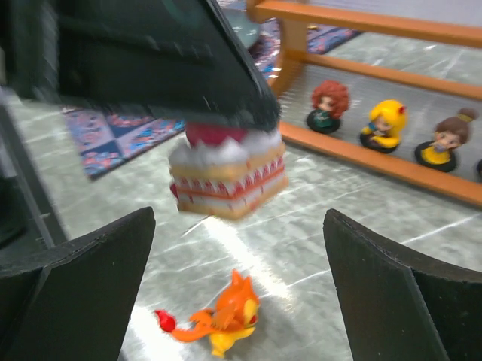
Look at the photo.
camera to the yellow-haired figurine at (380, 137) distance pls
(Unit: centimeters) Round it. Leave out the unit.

34

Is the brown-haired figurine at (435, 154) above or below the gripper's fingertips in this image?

above

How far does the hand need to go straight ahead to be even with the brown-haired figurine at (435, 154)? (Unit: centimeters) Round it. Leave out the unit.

15

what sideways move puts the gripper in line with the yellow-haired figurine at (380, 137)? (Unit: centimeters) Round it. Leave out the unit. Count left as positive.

-16

